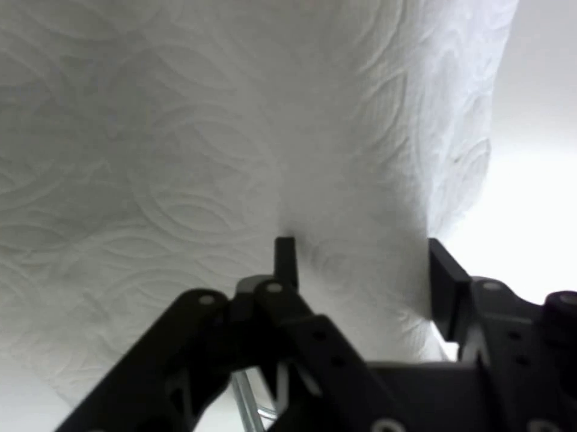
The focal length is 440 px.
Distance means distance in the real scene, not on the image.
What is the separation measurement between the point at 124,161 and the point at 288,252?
6.4cm

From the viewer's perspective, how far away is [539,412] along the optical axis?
73mm

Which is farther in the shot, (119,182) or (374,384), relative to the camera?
(119,182)

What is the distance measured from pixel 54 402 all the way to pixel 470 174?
0.21 m

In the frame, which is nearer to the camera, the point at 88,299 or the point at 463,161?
the point at 88,299

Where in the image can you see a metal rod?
(247,402)

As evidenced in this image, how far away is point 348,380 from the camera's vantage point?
3.21 inches

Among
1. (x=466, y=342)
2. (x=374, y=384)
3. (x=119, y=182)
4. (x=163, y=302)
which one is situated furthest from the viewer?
(x=163, y=302)

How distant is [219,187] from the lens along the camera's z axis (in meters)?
0.16

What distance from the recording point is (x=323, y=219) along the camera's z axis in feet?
0.56

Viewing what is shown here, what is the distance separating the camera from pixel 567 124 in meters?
0.22

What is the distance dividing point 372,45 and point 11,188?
0.414ft

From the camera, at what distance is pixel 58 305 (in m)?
0.16

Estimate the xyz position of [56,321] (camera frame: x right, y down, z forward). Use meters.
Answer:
(-0.089, 0.041, 0.167)

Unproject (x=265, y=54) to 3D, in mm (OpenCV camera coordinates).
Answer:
(-8, -54, 146)

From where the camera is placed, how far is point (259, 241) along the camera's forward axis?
17.8cm

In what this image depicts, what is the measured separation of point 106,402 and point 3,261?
0.09 meters

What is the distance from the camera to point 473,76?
6.87 inches
